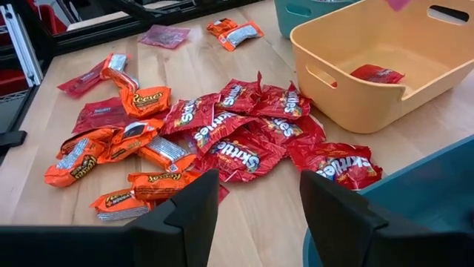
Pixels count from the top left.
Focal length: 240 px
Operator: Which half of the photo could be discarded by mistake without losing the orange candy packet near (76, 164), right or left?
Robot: Right.
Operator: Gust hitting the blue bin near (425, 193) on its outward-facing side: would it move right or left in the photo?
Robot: Left.
